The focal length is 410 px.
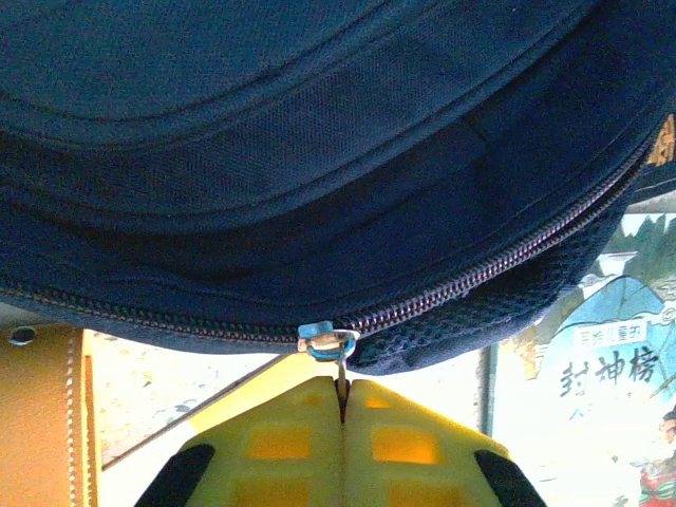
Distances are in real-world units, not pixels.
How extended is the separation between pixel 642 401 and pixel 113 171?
30.2 centimetres

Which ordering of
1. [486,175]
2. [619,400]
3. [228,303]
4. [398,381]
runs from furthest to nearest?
[619,400], [398,381], [486,175], [228,303]

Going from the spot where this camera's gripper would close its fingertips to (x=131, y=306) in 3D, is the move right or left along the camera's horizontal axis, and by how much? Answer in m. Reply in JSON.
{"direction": "left", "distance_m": 0.047}

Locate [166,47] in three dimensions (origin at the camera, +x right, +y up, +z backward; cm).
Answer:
(-4.7, 5.6, -11.1)

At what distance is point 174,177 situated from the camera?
0.378 ft

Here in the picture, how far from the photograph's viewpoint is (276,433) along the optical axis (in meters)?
0.071

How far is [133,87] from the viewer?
109mm

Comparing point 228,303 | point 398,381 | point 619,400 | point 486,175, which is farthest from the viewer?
point 619,400

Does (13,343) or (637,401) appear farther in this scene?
(637,401)

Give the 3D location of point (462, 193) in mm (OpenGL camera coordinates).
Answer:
(37, 17, -121)

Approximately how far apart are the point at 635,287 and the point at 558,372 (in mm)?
70

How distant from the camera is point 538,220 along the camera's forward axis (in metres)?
0.104

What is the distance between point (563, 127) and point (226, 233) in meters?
0.103

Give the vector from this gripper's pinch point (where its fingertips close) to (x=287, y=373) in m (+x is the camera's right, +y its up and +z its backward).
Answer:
(-0.021, -0.014, -0.071)

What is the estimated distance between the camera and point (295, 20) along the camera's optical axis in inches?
4.43

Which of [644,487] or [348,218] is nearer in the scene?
[348,218]

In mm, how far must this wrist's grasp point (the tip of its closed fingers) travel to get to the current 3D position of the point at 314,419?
23

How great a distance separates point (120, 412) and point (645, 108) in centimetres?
18.8

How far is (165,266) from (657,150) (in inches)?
9.74

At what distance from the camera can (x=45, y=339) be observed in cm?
12.6

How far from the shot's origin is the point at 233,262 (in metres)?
0.121

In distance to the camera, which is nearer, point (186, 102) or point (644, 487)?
point (186, 102)

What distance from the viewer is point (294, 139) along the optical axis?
0.117 meters

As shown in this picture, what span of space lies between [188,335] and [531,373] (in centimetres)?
18.5

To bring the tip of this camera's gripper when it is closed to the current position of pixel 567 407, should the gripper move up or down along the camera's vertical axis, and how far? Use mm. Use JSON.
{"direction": "down", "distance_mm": 51}

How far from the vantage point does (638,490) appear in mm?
252

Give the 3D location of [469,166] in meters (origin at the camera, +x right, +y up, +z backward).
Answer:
(0.041, 0.027, -0.127)
